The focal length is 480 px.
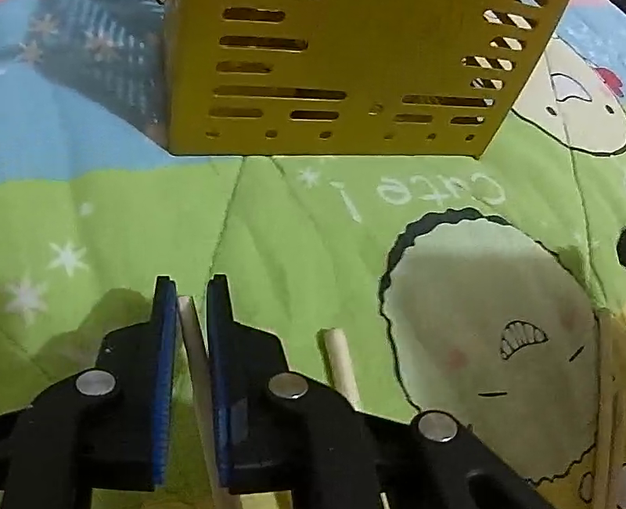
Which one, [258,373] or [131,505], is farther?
[131,505]

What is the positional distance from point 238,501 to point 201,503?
1.01 inches

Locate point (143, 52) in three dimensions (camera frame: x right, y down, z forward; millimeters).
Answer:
(-75, -91, 196)

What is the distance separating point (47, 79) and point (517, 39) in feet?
0.651

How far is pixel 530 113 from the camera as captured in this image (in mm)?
252

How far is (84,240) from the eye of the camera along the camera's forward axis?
0.147 metres

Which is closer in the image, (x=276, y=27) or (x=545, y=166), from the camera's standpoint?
(x=276, y=27)

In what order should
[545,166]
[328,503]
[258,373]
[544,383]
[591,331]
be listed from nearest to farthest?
[328,503], [258,373], [544,383], [591,331], [545,166]

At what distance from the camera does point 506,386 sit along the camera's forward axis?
6.47 inches

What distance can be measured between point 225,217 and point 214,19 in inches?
2.68

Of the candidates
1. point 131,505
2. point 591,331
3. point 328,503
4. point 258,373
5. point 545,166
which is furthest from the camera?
point 545,166

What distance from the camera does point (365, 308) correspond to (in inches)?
6.43

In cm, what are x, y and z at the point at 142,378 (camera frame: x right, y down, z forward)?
(-2.8, 2.2, 7.9)

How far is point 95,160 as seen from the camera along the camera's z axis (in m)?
0.162

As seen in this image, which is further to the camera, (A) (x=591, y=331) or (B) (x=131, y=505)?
(A) (x=591, y=331)

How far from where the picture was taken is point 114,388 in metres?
0.073

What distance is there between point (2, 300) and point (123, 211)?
0.170 feet

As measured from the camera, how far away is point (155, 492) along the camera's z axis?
119 millimetres

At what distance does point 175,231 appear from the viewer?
15.9cm

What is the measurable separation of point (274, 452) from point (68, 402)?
0.108ft

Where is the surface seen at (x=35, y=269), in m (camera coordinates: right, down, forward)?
(-0.087, 0.007, 0.136)

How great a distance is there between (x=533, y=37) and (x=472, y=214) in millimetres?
78

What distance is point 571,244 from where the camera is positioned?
0.212m
